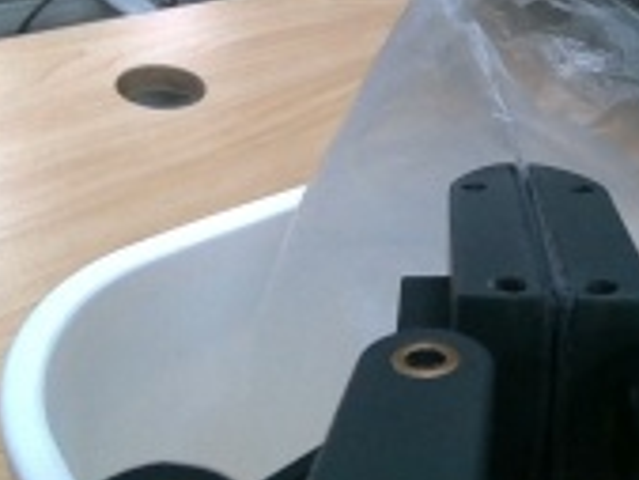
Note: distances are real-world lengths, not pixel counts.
- spatial distance the spot at (92, 141) to the spot at (383, 402): 15.8 inches
- the spot at (209, 262) camera range: 6.2 inches
- distance from camera to the spot at (138, 274): 5.8 inches
- depth to the spot at (595, 417): 3.3 inches
- real distance the spot at (138, 274) to the spot at (542, 330): 3.3 inches
- the spot at (92, 141) depth (from camera): 17.6 inches
- depth at the spot at (383, 402): 2.8 inches
